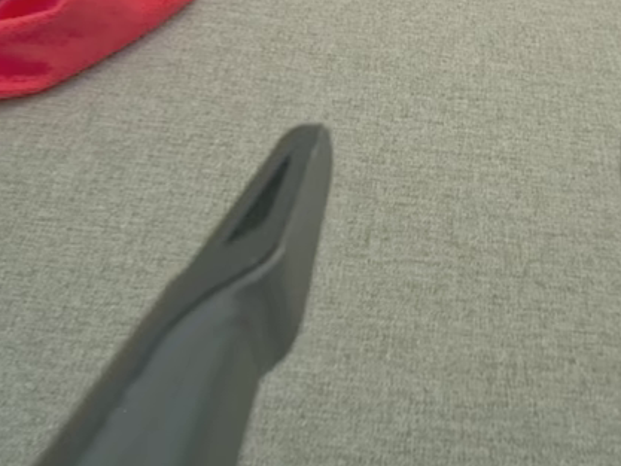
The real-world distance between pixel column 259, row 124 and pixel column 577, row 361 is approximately 12 cm.
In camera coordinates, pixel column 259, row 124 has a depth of 24 cm.
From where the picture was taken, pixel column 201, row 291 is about 8 cm away.
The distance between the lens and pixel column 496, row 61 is 25 cm.
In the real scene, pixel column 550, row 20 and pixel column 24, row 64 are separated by 19 cm, point to point.
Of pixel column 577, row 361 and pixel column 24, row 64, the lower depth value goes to pixel column 577, row 361.
